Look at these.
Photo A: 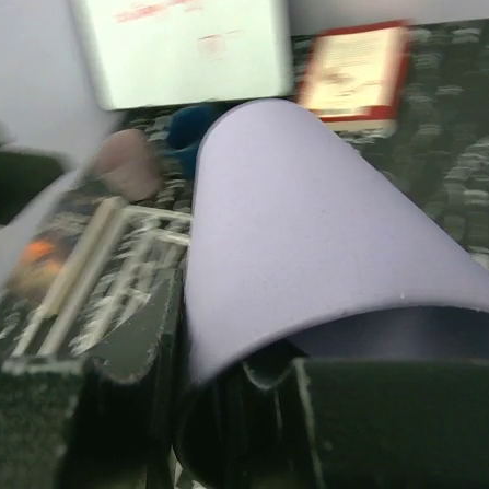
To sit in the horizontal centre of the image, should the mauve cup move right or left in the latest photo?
right
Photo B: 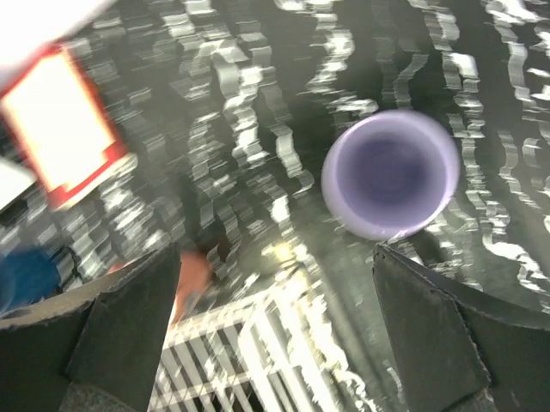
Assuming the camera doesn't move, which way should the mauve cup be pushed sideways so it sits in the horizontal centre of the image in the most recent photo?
left
